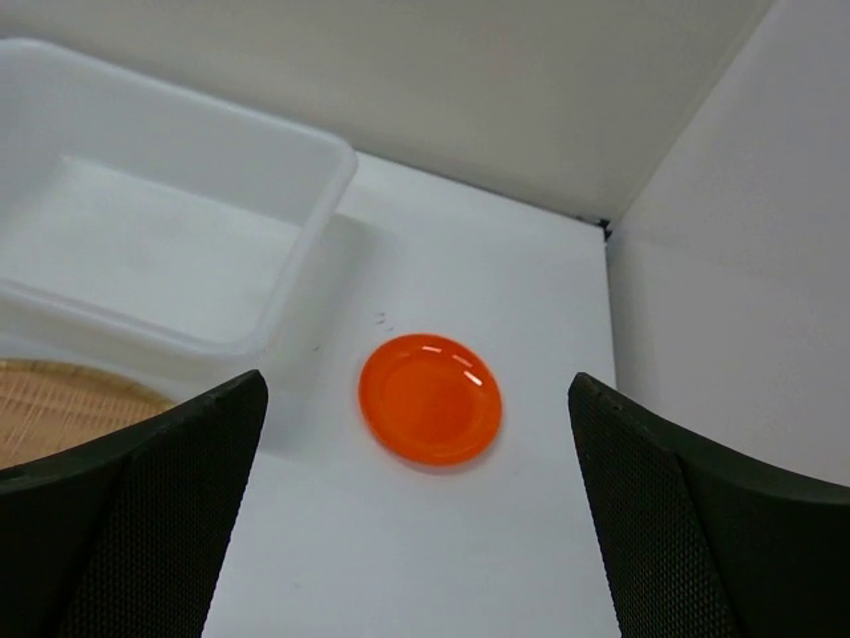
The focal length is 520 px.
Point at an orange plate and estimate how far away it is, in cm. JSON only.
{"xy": [429, 395], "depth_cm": 54.7}
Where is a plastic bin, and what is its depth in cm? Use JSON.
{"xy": [166, 209], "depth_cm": 61.0}
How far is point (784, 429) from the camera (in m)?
0.401
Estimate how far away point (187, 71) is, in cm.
73.5
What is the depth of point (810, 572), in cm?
5.6
